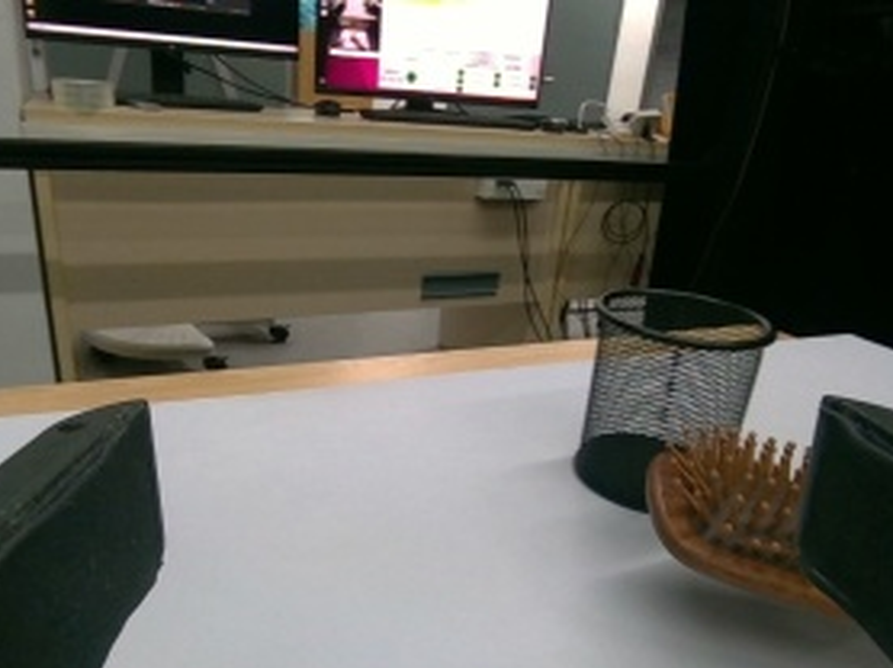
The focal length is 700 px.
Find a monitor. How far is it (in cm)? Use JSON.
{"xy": [432, 52], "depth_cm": 175.8}
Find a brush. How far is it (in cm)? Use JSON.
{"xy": [740, 505], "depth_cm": 28.1}
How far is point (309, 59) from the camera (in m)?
1.708
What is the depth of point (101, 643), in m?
0.078
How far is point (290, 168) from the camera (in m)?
1.117
